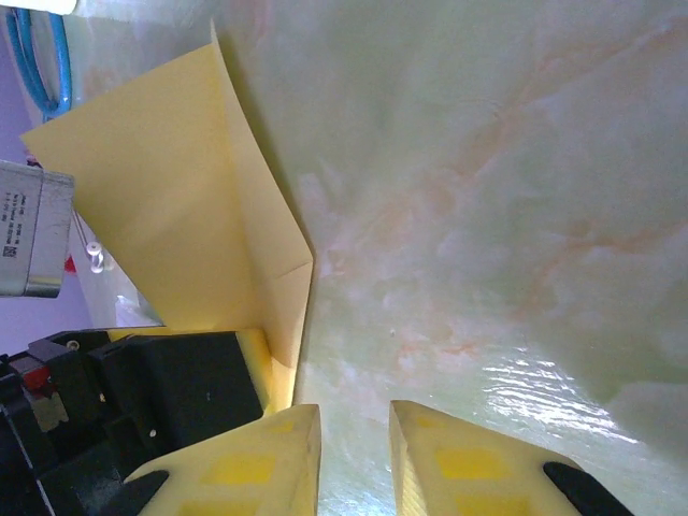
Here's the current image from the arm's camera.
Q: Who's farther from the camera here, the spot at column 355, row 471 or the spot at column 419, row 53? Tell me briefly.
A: The spot at column 355, row 471 is farther.
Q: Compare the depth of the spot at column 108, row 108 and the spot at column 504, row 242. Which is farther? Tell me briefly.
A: The farther one is the spot at column 108, row 108.
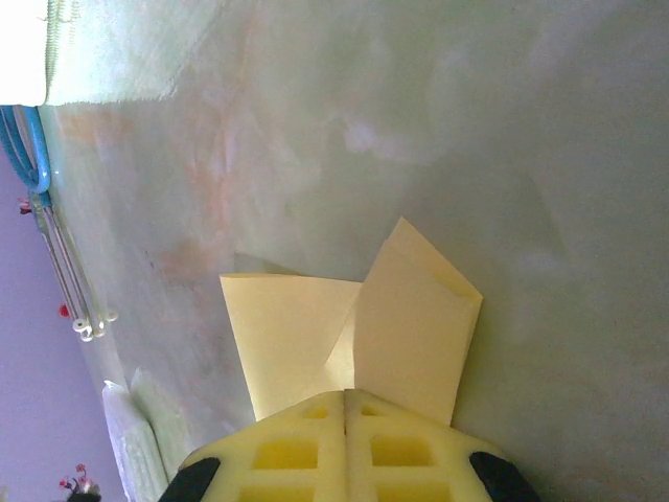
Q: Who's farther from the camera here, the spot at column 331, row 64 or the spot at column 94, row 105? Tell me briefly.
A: The spot at column 94, row 105 is farther.
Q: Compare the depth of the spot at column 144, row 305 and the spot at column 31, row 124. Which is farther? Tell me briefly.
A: The farther one is the spot at column 31, row 124.
